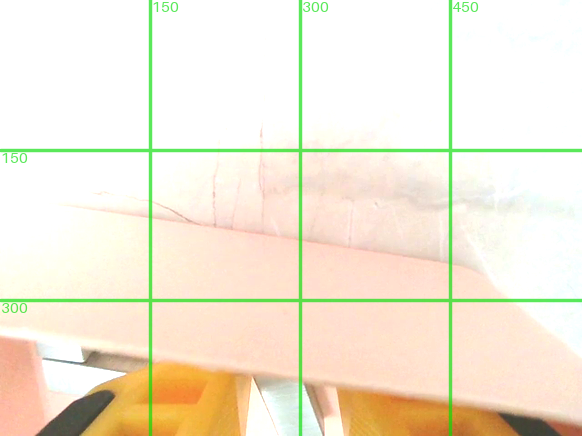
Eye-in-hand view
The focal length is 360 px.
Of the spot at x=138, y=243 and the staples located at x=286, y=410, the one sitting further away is the staples located at x=286, y=410.
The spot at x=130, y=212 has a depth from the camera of 0.080 meters.
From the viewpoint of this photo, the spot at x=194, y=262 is 0.058 meters away.
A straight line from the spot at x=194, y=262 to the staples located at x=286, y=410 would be 0.058 meters long.
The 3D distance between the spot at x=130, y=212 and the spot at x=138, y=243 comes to 0.021 meters.
